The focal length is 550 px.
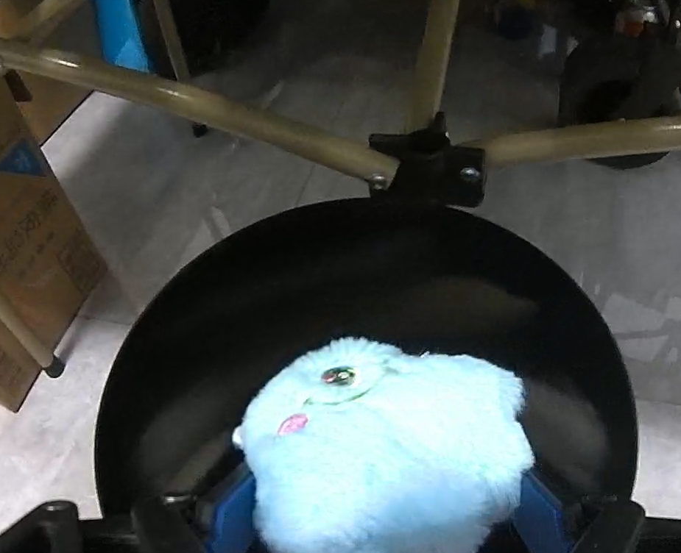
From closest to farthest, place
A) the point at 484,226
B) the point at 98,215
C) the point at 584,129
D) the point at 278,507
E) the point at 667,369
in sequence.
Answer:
the point at 278,507, the point at 584,129, the point at 484,226, the point at 667,369, the point at 98,215

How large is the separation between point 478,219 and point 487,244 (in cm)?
1.2

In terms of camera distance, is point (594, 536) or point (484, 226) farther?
point (484, 226)

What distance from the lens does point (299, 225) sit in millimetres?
266

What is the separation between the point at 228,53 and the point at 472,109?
0.485 metres

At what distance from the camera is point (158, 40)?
0.850m

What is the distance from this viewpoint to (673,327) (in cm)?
50.1

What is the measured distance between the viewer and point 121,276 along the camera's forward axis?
63.3 centimetres

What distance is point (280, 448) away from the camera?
0.124 metres

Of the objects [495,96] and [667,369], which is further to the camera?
[495,96]

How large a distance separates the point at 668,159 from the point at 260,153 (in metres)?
0.577

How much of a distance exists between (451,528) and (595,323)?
0.435 ft

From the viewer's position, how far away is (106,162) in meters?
0.793

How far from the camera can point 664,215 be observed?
602 millimetres

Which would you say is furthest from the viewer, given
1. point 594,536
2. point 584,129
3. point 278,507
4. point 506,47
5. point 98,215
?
point 506,47

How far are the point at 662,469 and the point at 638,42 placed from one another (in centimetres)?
49.2

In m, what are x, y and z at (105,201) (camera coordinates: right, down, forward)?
(-0.336, -0.113, 0.729)

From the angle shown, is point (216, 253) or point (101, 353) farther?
point (101, 353)

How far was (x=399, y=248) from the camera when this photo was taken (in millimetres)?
268

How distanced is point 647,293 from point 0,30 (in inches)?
39.20

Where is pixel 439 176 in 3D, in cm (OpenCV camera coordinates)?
(3.9, -4.1, 21.6)

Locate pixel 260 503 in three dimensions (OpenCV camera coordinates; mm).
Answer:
(-18, 49, 113)

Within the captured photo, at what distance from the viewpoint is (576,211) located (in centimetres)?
61.8
